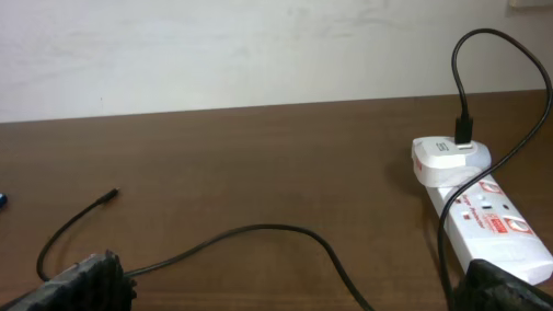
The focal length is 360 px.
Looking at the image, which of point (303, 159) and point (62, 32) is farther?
point (62, 32)

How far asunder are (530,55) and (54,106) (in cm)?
82.5

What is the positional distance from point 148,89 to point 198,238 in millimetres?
366

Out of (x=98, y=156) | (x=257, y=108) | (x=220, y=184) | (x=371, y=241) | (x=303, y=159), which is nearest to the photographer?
(x=371, y=241)

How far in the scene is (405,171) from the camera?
16.63 inches

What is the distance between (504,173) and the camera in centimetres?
40.0

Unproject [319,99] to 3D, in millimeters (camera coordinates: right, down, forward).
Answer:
(76, -100, 623)

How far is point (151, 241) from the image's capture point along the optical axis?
0.365m

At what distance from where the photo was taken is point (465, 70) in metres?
0.581

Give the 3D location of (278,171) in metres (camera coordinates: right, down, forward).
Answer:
(0.004, 0.020, 0.450)

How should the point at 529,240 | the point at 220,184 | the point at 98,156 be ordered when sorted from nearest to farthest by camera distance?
the point at 529,240 < the point at 220,184 < the point at 98,156

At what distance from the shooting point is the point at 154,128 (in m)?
0.595

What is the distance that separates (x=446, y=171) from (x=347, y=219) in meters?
0.108

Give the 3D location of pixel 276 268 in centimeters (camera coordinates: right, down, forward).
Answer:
(0.1, 10.0, 31.8)

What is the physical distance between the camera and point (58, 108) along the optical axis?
66.1cm

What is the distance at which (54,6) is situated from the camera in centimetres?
57.0

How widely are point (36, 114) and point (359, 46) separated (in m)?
0.594

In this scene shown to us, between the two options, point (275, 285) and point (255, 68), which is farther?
point (255, 68)

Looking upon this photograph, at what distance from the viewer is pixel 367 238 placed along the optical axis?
337 millimetres

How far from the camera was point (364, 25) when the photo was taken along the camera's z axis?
55.5 cm

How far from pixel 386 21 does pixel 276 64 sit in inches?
7.47

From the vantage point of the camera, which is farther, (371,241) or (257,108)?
(257,108)

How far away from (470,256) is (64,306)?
0.930 ft
